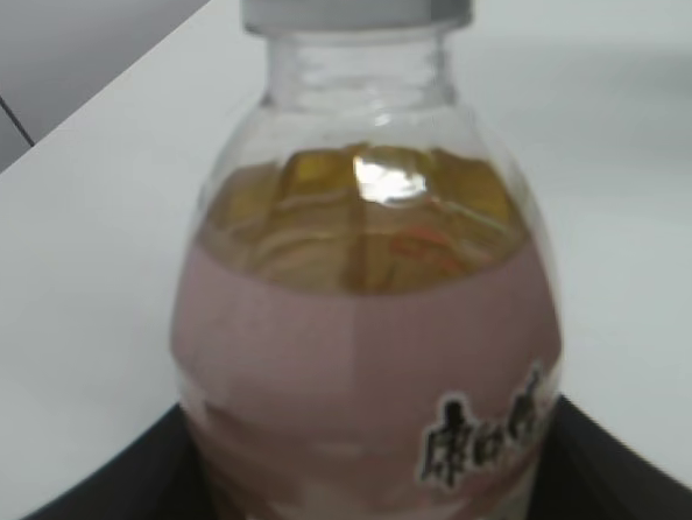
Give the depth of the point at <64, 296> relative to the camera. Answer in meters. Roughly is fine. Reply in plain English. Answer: I'd estimate 0.32 meters.
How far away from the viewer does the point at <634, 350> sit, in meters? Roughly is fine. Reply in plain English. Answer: The point at <634, 350> sits about 0.24 meters away.
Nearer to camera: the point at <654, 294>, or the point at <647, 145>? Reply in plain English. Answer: The point at <654, 294>, I think.
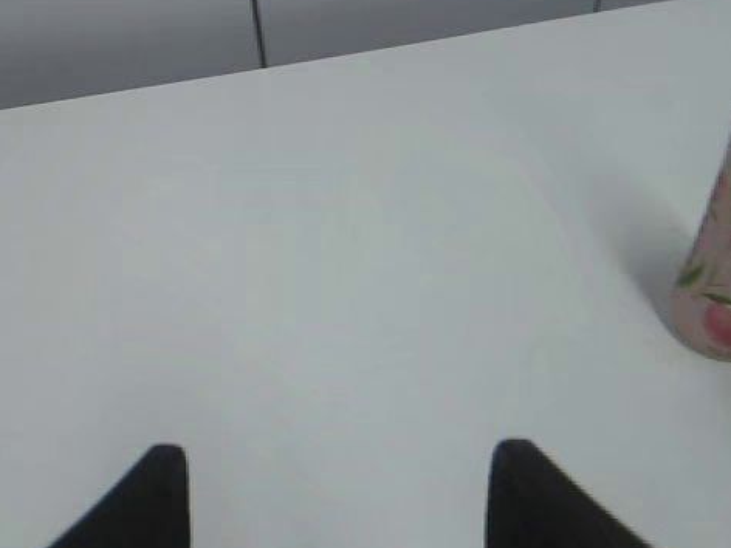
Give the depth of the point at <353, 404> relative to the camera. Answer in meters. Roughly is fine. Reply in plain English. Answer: I'd estimate 0.44 meters.
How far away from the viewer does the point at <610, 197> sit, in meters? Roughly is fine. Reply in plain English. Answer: The point at <610, 197> sits about 0.58 meters away.
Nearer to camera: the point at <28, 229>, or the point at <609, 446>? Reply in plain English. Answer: The point at <609, 446>, I think.
